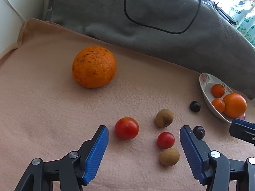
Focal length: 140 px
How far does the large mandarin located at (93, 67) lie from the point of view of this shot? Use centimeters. 17.9 centimeters
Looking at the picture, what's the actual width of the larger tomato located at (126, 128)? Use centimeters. 3.2 centimeters
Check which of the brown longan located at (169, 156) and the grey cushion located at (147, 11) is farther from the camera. the grey cushion
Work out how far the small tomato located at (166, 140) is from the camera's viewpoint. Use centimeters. 17.8 centimeters
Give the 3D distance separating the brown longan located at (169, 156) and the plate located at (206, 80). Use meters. 0.269 meters
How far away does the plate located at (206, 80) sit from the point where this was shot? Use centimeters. 35.6 centimeters
